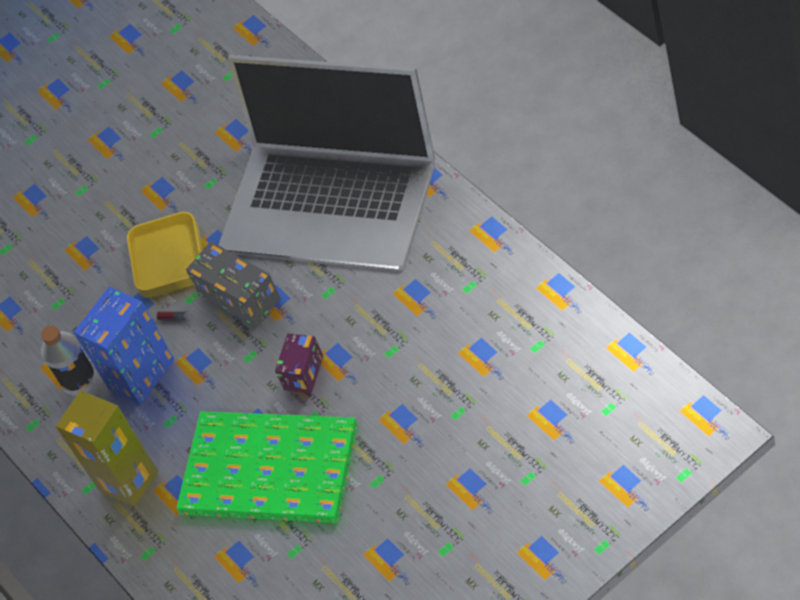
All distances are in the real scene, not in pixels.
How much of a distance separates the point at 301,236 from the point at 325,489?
0.50 meters

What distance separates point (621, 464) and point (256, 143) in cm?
91.8

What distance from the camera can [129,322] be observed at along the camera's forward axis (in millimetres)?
3555

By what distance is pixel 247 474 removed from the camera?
3.52 meters

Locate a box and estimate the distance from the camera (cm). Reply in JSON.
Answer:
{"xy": [233, 284], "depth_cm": 366.8}

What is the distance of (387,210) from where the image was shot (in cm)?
376.5

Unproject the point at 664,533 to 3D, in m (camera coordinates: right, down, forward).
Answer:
(0.393, 0.347, 3.341)

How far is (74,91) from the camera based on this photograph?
160.71 inches

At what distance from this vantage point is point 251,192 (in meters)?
3.85

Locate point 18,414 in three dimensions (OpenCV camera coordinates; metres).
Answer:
(-0.629, 0.189, 3.712)

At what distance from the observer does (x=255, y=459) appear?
3537 mm

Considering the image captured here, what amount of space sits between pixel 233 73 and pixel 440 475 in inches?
31.44

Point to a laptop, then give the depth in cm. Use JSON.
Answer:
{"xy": [330, 162], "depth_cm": 384.6}

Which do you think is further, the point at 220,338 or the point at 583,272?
the point at 583,272

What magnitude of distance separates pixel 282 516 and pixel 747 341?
4.196ft

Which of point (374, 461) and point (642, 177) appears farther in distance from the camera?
point (642, 177)

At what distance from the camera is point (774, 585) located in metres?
4.10

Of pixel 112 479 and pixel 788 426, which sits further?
pixel 788 426

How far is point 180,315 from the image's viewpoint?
3.73m
